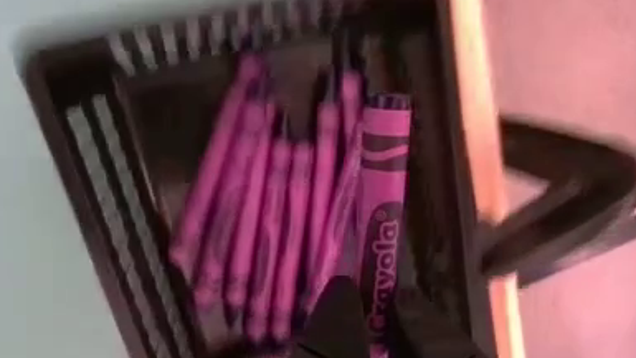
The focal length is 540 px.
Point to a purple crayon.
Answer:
[379,225]

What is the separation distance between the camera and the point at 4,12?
0.166 metres

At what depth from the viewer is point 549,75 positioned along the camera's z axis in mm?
1120

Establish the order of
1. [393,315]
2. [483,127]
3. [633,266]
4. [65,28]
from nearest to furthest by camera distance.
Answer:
[393,315] → [65,28] → [483,127] → [633,266]

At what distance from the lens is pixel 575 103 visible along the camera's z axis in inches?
45.48

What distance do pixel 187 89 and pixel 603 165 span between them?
0.166 metres

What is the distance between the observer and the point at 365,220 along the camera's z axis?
0.312ft

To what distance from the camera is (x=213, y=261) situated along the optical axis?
0.185 meters

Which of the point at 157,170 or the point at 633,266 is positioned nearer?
the point at 157,170

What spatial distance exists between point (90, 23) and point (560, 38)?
3.666ft

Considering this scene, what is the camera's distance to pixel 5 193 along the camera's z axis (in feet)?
0.579

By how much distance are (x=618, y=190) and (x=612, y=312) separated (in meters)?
1.319

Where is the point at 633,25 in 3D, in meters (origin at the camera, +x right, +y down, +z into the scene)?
(0.672, -0.326, 1.146)

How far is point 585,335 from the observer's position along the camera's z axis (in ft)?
4.290

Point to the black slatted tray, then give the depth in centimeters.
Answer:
[103, 150], 16.5 centimeters

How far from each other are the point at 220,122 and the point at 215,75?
0.052 ft

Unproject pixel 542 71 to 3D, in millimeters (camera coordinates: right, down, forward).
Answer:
(466, -221, 1113)

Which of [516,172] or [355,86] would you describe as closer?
[355,86]

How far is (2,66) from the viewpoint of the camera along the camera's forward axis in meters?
0.169
